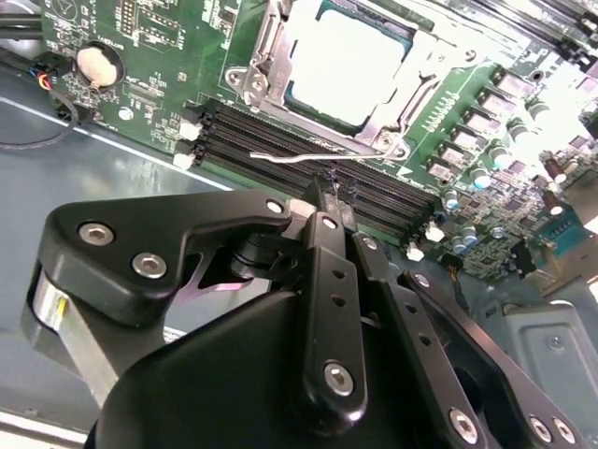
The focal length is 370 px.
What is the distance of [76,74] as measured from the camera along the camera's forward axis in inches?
7.70

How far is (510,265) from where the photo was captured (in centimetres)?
23.7

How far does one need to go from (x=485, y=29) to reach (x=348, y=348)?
0.150 meters

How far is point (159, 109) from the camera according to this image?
0.664 ft

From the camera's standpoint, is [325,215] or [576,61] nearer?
[325,215]

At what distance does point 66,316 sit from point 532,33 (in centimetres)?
18.8

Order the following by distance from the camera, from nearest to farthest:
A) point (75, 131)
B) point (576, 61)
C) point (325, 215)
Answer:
point (325, 215), point (576, 61), point (75, 131)

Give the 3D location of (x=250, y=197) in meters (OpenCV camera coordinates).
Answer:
(-0.014, -0.007, 0.111)

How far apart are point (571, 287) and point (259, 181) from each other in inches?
7.30

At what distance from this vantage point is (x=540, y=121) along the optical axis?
0.168 meters

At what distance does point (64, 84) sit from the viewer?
20.0 cm

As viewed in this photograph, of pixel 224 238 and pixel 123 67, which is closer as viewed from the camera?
pixel 224 238

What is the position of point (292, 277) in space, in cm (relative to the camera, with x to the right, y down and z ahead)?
(-0.1, 1.6, 10.6)

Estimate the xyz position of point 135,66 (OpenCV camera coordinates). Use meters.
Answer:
(-0.083, -0.079, 0.188)

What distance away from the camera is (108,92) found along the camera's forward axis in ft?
0.654

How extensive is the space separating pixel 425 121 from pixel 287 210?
0.107 metres

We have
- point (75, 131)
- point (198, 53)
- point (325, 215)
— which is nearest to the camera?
point (325, 215)

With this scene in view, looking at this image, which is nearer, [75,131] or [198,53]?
[198,53]

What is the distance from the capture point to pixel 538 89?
167 mm

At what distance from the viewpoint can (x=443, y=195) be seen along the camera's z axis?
213 mm

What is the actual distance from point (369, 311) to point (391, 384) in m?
0.026

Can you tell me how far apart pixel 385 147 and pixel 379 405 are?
14.6 cm

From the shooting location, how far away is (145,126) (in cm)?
21.1
